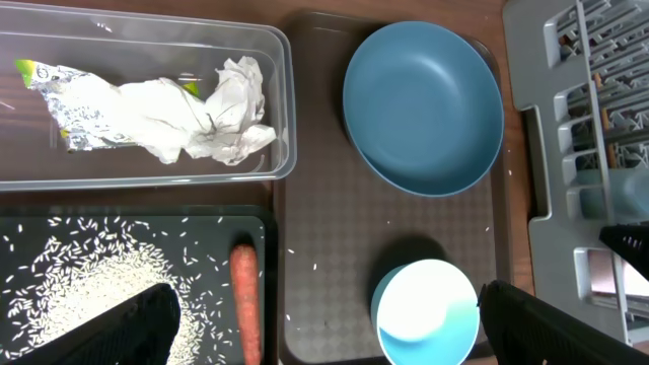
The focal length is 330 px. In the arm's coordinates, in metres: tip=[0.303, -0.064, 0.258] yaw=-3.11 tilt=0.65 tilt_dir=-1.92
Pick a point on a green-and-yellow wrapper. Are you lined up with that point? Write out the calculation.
Green-and-yellow wrapper: at (51, 82)
Where the gripper would land if lowered straight down: (254, 248)
Offset right in the image ≈ -0.179 m
Offset up in the image ≈ 0.140 m
Image right, in the arm's axes = (cos(yaw), sin(yaw)) = (cos(-3.11), sin(-3.11)) = (-1.000, -0.032)
Image up, in the arm's axes = (-sin(yaw), cos(yaw)) = (0.032, -1.000)
Move = offset right × image right + offset up × image up = -0.179 × (-1.000, -0.032) + 0.140 × (0.032, -1.000) = (0.183, -0.134) m
Goal = tip + move = (0.303, -0.064) + (0.183, -0.134) = (0.486, -0.198) m
Distance to move = √(0.183² + (-0.134)²) = 0.227 m
Lined up (within 0.02 m)? 0.227 ≥ 0.02, so no
